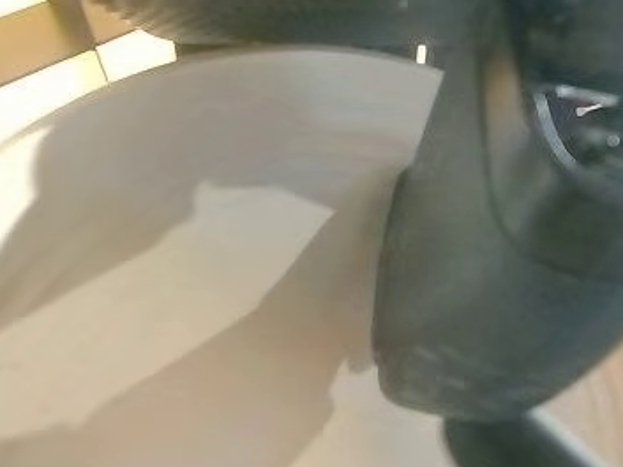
Q1. Which one is more distant from the lens: the spot at pixel column 392, row 229 or the spot at pixel column 320, row 346?
A1. The spot at pixel column 320, row 346

Q2. Please report the distance between the lens and the spot at pixel column 191, row 242. Give it in cm.
A2. Roughly 10.2 cm

Q3. Estimate the true distance between the spot at pixel column 41, row 166 and the spot at pixel column 18, row 321. Give it in cm.
A3. Roughly 2.6 cm

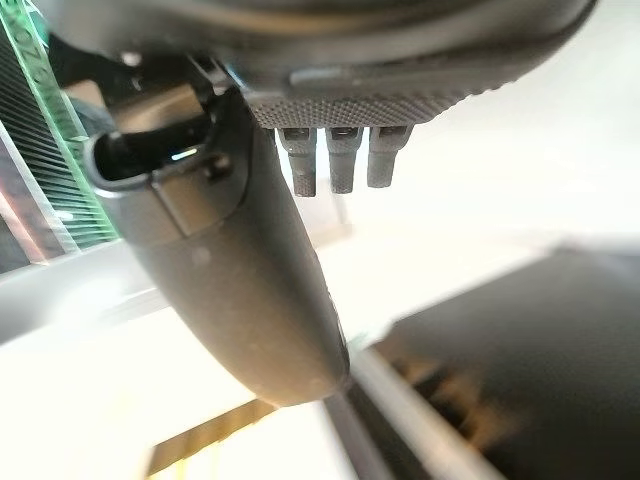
Q4. Which one is more distant from the lens: the spot at pixel column 100, row 74 or the spot at pixel column 221, row 350?
A4. The spot at pixel column 221, row 350

Q5. Please report the distance between the lens and the spot at pixel column 219, row 326. Give it in cm.
A5. Roughly 6.6 cm

Q6. Estimate the true distance between the spot at pixel column 273, row 239 and the spot at pixel column 270, row 96. Give it in cm.
A6. Roughly 2.7 cm

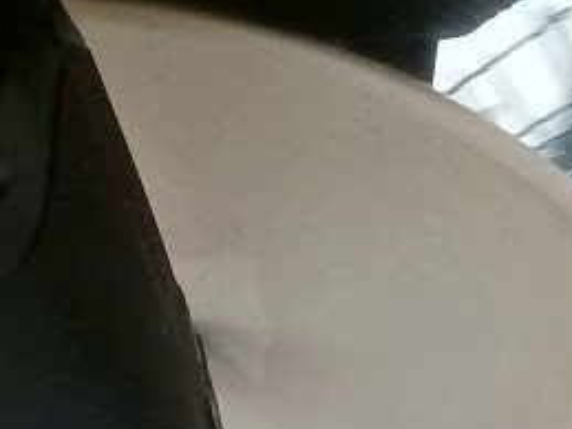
Q7. Which one is more distant from the lens: the spot at pixel column 449, row 281 or the spot at pixel column 98, row 301?
A7. The spot at pixel column 449, row 281

Q8. Please report the distance between the lens and the spot at pixel column 157, row 295. Give it in cm.
A8. Roughly 6.8 cm

Q9. Estimate the true distance between the spot at pixel column 486, row 162 and the spot at pixel column 98, row 301. Give it in cm.
A9. Roughly 4.9 cm

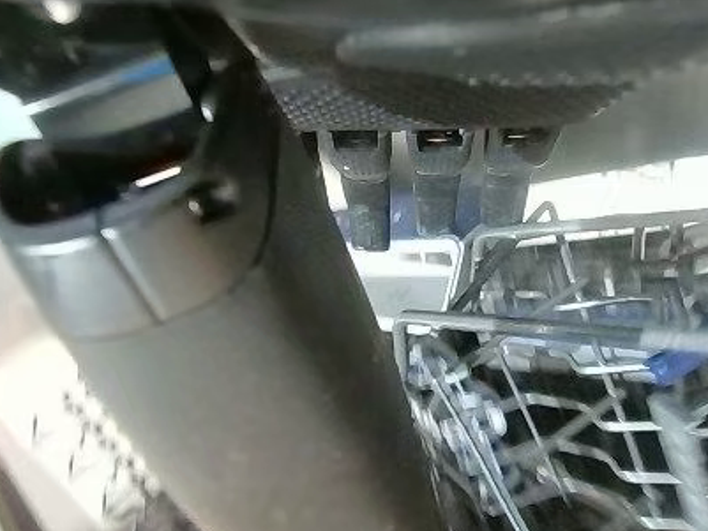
Q10. Please report the distance between the lens and the spot at pixel column 101, row 251. Give it in cm.
A10. Roughly 5.1 cm

Q11. Estimate the true distance between the spot at pixel column 378, row 20 and the spot at pixel column 308, row 122. Give it in cm.
A11. Roughly 2.6 cm

